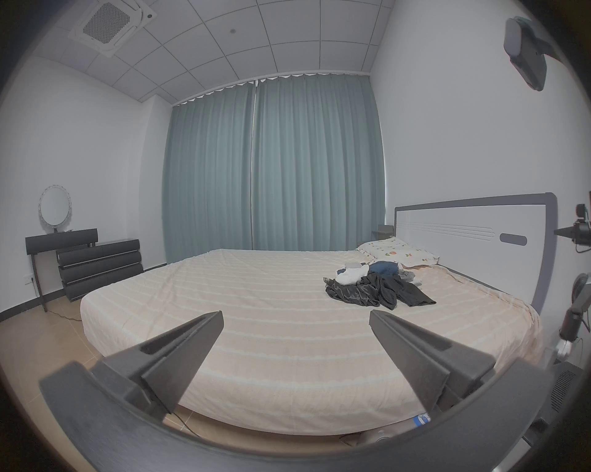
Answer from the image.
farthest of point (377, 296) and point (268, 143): point (268, 143)
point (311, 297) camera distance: 0.65 meters
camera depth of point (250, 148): 1.92 meters
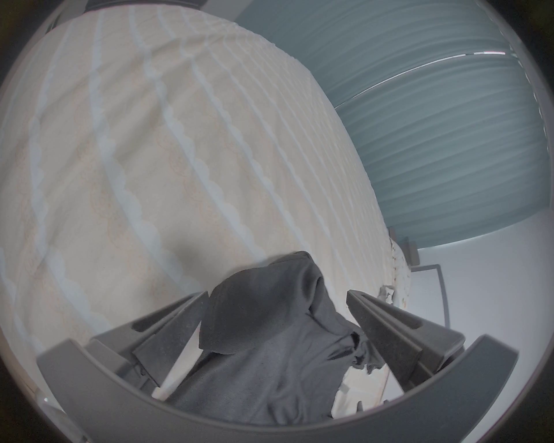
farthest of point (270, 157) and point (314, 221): point (314, 221)
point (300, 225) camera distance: 0.23 meters
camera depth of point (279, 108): 0.28 meters
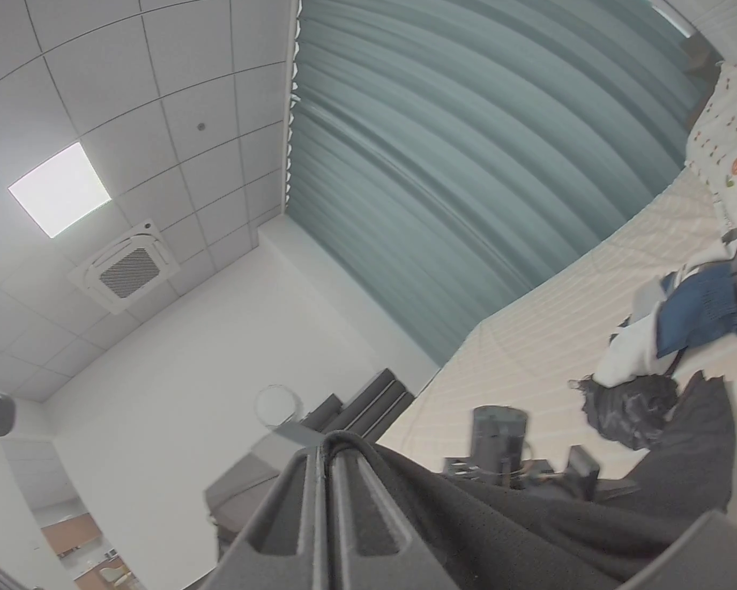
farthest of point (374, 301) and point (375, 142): point (374, 301)
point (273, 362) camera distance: 3.07 meters
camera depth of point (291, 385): 3.02 meters
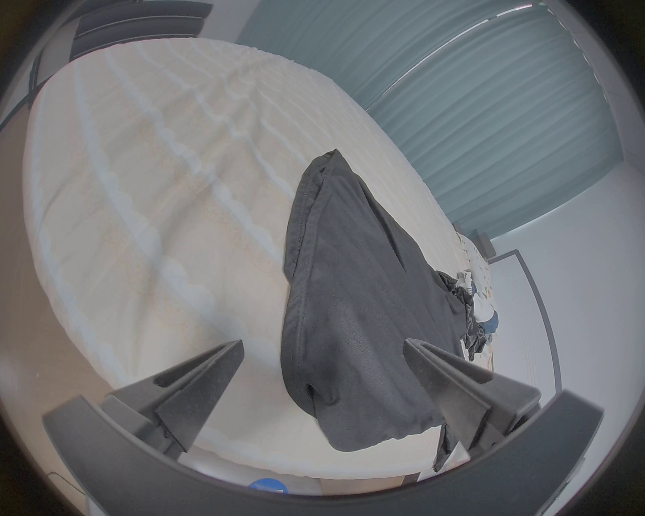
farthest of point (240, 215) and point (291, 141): point (291, 141)
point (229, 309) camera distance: 0.11 meters
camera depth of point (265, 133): 0.21 meters
